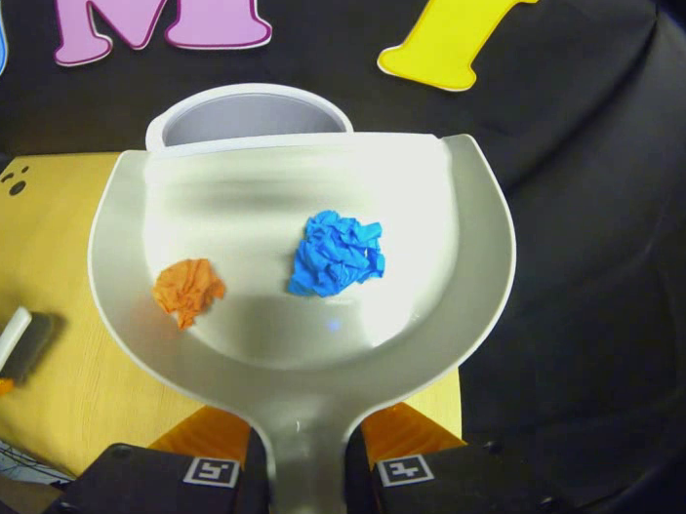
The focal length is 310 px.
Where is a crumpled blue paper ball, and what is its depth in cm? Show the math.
Pixel: (337, 253)
Endpoints: (297, 248), (384, 270)
Size in pixels = √((384 − 297)² + (270 − 248)²) = 90 px
Physical size ≈ 4.9 cm
Depth = focal length × physical size ÷ size in pixels = 310 × 4.9 ÷ 90 = 16.9 cm
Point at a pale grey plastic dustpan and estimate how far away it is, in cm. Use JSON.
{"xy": [458, 276], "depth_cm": 15.1}
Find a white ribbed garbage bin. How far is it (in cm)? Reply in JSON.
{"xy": [247, 117], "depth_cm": 38.4}
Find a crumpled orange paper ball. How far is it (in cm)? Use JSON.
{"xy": [187, 289], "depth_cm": 16.5}
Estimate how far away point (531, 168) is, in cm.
50.2
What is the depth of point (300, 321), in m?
0.16
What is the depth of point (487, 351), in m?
0.62
